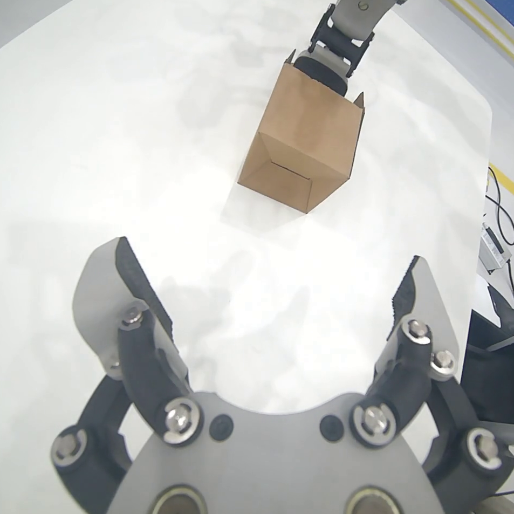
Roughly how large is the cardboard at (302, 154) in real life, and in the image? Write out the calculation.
Real span ~ 11.0 cm
Endpoints: (283, 202), (329, 88)
Apparent span = sqrt((329 - 283)**2 + (202 - 88)**2) = 123 px
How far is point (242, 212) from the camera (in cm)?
25.3
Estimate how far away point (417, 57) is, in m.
0.453
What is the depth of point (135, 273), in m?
0.092
